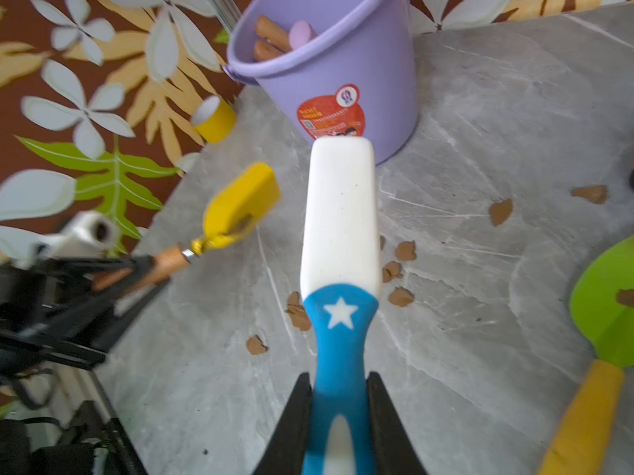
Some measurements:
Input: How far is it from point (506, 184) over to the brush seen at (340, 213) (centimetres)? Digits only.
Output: 24.6
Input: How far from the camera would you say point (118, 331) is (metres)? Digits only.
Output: 0.253
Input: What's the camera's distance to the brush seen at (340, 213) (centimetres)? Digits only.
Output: 12.2
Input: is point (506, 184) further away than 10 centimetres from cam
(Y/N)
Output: Y
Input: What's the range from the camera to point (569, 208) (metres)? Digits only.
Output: 0.234
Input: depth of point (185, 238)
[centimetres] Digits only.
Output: 51.3
